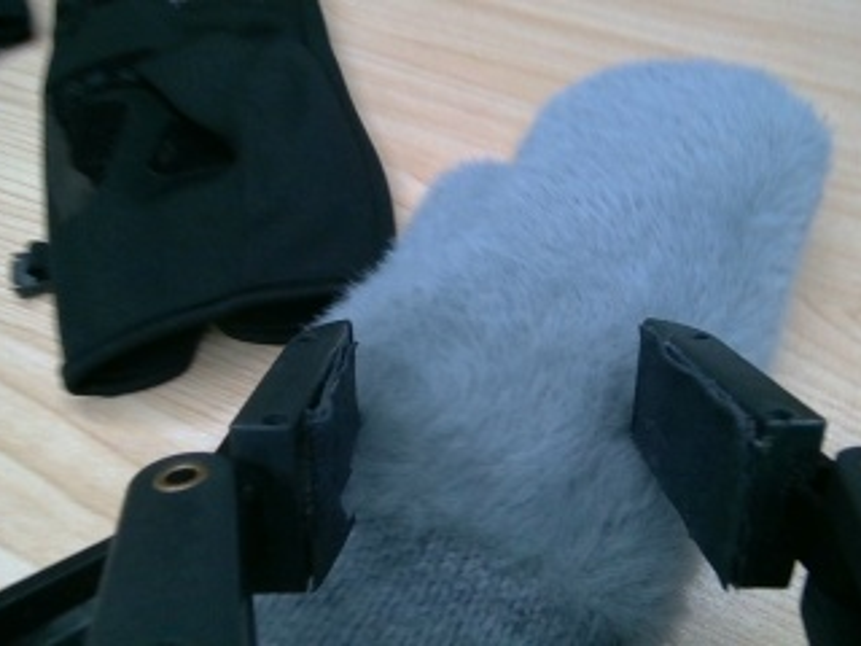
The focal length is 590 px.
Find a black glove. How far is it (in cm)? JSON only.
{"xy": [219, 200], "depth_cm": 15.1}
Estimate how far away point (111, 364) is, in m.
0.143
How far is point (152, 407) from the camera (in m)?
0.143
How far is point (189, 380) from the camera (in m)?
0.147
